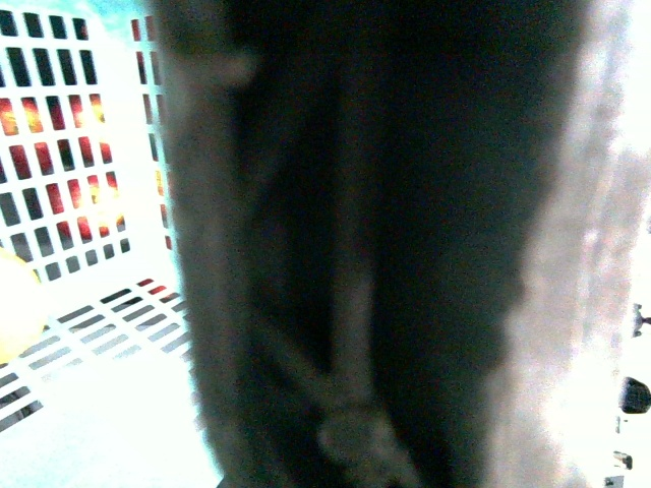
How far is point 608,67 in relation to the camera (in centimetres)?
6.8

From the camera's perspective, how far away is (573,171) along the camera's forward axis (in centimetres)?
7.2

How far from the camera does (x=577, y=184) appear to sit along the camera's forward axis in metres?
0.073

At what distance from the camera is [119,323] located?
11.38 inches

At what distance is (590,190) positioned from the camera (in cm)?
7.5

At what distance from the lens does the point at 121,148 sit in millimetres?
303
